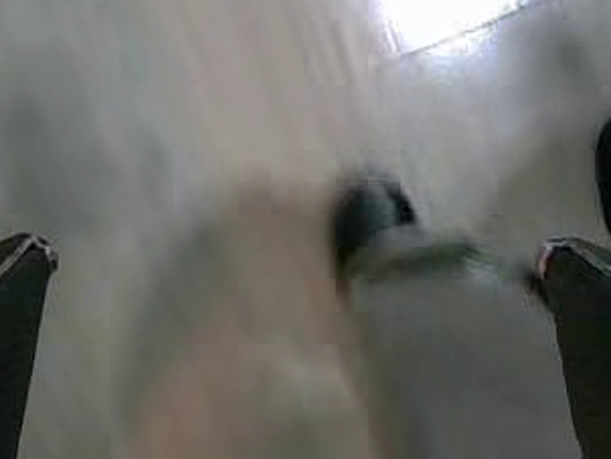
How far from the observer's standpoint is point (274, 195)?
67.1 cm

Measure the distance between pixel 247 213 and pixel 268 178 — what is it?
0.106ft

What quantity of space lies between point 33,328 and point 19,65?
59.1 cm

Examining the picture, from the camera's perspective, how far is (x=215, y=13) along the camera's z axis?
637mm

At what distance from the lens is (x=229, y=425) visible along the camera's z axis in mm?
707

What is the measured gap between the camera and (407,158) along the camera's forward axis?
2.188ft

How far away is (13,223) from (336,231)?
0.269m

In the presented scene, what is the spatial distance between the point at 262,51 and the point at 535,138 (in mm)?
225

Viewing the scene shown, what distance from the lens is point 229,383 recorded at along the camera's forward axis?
2.315ft

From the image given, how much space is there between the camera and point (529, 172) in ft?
2.171

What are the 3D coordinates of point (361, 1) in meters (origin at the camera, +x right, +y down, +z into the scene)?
(0.043, -0.178, 0.637)

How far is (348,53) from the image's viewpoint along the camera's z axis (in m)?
0.652

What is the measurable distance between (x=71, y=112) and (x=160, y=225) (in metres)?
0.118

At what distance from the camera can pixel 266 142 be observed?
0.666m

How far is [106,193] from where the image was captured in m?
0.678

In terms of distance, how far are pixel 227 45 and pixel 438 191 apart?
20.4cm

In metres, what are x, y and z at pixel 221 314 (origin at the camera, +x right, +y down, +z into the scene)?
(-0.071, 0.071, 0.695)

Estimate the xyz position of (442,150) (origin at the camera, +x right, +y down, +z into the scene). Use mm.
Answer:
(108, -64, 666)
